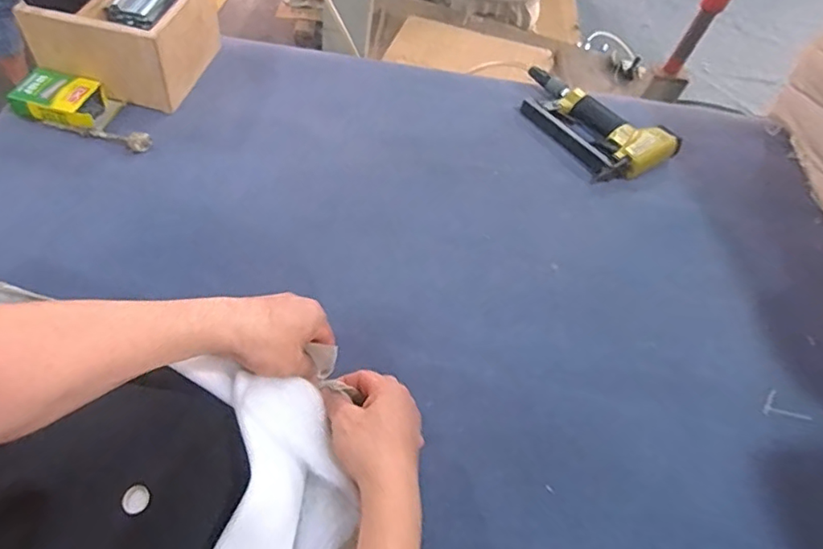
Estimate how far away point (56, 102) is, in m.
0.782
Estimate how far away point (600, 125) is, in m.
0.816
